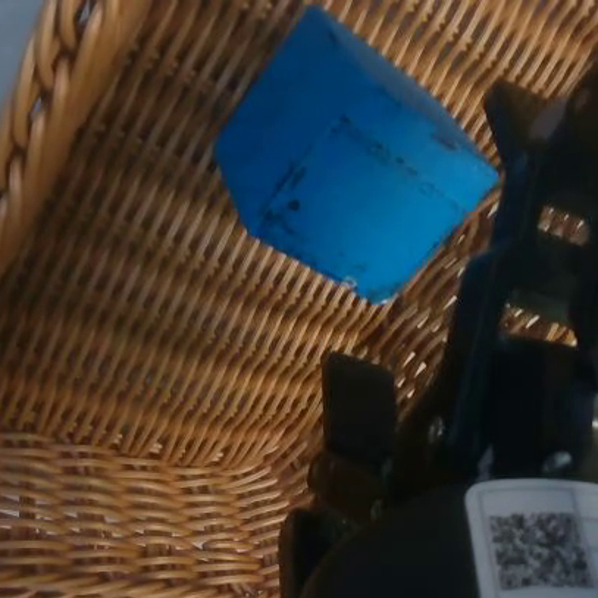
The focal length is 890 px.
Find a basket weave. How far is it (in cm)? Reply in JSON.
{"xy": [74, 384], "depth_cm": 31.0}
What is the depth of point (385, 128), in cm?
22.1
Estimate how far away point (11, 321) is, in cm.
29.0
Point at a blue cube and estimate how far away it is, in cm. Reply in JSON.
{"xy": [351, 178], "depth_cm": 22.8}
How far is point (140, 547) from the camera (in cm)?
32.8
